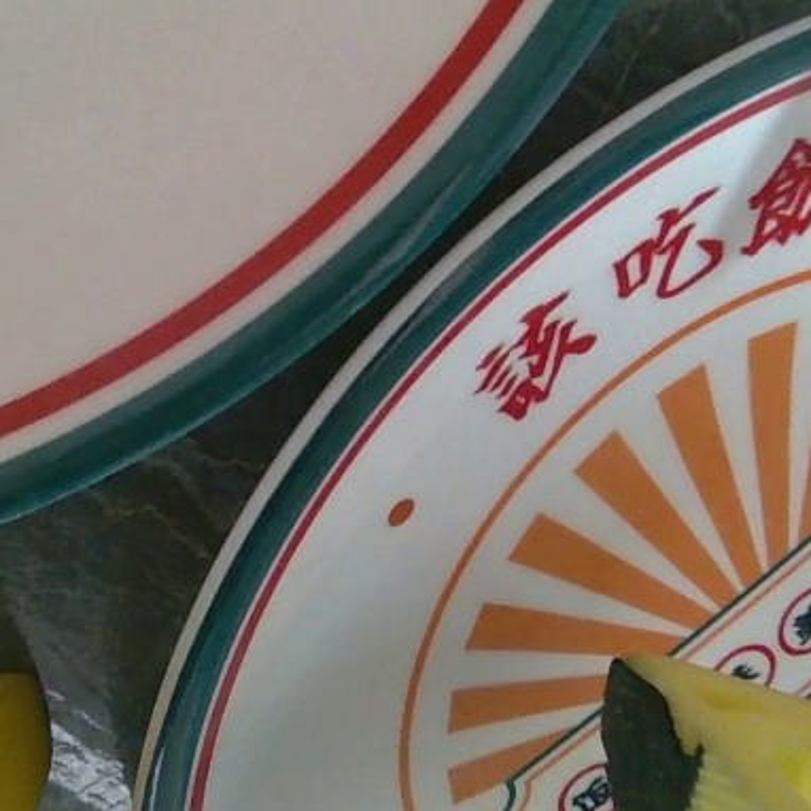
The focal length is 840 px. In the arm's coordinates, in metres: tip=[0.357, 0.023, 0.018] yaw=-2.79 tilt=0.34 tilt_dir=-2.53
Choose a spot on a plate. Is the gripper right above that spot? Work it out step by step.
Plate: pixel (684, 412)
Spot straight below the gripper: (322, 701)
Error right in the image ≈ 0.044 m
Error up in the image ≈ 0.029 m
Image right, in the arm's axes = (cos(yaw), sin(yaw)) = (cos(-2.79), sin(-2.79)) = (-0.939, -0.344)
Image up, in the arm's axes = (-sin(yaw), cos(yaw)) = (0.344, -0.939)
Move = error right × image right + error up × image up = 0.044 × (-0.939, -0.344) + 0.029 × (0.344, -0.939) = (-0.031, -0.042) m
Goal = tip + move = (0.357, 0.023) + (-0.031, -0.042) = (0.326, -0.019) m
Distance to move = √((-0.031)² + (-0.042)²) = 0.052 m
Lined up (within 0.02 m)? 0.052 ≥ 0.02, so no
